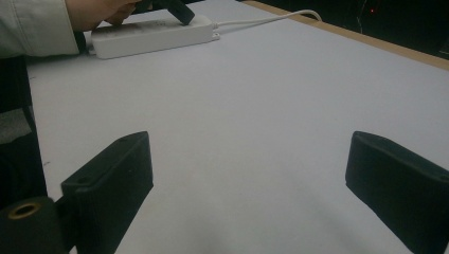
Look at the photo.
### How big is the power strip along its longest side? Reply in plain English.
I'd say 19.5 cm.

